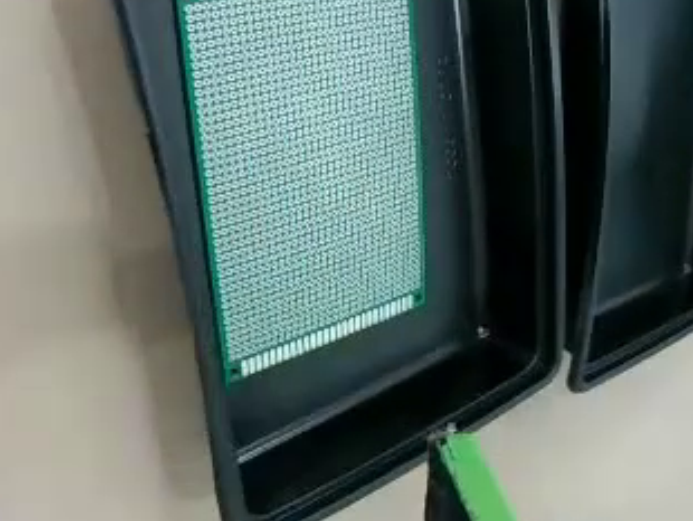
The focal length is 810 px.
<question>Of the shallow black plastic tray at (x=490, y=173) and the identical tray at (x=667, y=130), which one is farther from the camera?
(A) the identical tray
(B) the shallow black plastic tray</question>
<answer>A</answer>
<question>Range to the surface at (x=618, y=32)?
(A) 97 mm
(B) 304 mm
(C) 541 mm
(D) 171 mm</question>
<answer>B</answer>
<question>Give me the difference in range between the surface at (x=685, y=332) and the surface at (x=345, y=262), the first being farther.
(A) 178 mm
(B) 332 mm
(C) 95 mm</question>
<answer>C</answer>
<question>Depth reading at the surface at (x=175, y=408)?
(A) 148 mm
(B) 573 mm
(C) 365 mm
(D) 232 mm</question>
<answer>D</answer>
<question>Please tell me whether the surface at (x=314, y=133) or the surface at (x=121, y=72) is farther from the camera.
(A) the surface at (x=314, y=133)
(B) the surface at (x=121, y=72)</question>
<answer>A</answer>
